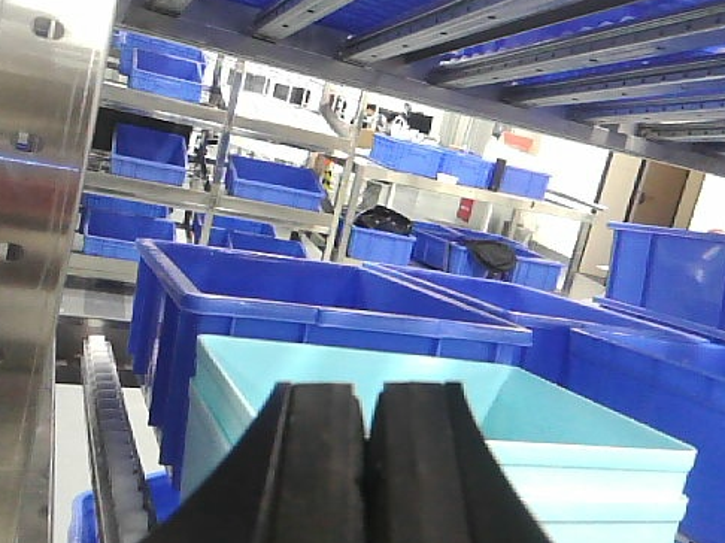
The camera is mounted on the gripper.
- d(the surface at (403, 481), the surface at (627, 99)) (mm): 1239
- the surface at (296, 433) range from camera (mm): 102
- farther from camera (the surface at (627, 99) vs the surface at (600, 33)): surface at (627, 99)
- the surface at (403, 481) range from camera (mm): 92
- camera range to the surface at (515, 42) (mm): 1006
- distance from camera to the surface at (686, 17) (mm): 755
- depth at the surface at (658, 366) (mm): 814
- the surface at (296, 433) to the surface at (658, 366) dist (mm): 787
